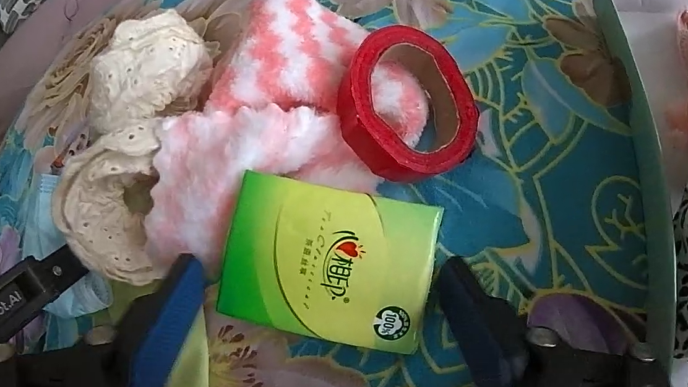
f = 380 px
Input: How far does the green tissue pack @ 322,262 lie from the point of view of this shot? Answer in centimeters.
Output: 10.6 centimeters
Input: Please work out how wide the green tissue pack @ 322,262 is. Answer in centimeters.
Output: 6.1 centimeters
